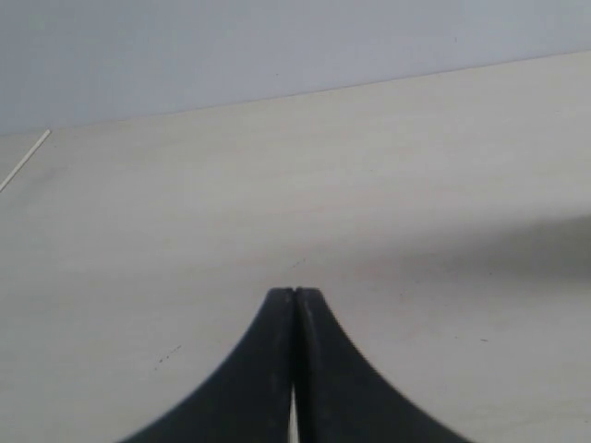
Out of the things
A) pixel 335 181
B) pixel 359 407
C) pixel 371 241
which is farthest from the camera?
pixel 335 181

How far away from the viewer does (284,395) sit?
0.238 feet

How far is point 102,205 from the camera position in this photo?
0.50m

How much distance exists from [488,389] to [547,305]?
80 millimetres

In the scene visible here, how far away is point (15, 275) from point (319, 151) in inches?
12.91

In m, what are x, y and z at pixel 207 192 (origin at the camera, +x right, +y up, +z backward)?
(-0.093, 0.009, -0.488)

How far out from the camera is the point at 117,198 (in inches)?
19.84

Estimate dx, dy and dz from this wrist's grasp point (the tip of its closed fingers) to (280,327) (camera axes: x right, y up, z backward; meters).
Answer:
(-0.004, 0.006, 0.026)

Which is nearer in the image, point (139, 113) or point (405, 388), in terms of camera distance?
point (405, 388)

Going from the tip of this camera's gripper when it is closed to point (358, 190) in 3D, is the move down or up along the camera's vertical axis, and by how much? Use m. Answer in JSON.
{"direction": "up", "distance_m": 0.042}

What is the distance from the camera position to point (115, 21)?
59.4cm

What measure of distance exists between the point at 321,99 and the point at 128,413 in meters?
0.47

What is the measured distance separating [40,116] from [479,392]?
67.2 centimetres

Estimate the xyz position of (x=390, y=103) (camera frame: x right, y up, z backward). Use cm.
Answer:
(12.6, 12.7, -59.5)

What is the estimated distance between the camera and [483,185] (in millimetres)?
427

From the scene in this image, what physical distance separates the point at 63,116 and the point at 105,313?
1.382ft

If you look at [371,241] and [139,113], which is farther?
[139,113]

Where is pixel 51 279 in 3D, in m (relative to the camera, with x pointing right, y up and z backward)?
(-0.217, -0.070, -0.411)

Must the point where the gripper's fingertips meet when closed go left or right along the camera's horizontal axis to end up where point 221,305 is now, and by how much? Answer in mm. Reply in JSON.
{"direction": "left", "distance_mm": 58}

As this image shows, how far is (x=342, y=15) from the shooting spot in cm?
59.9

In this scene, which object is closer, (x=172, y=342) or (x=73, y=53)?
(x=172, y=342)

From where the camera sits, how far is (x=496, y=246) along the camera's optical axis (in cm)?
36.1

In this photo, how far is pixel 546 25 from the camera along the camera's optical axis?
0.62 m

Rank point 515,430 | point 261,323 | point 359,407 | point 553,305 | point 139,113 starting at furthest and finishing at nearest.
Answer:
1. point 139,113
2. point 553,305
3. point 515,430
4. point 261,323
5. point 359,407

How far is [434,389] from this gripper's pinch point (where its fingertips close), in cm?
19.5

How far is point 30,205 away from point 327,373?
53.4 cm

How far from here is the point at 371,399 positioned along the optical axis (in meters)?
0.07
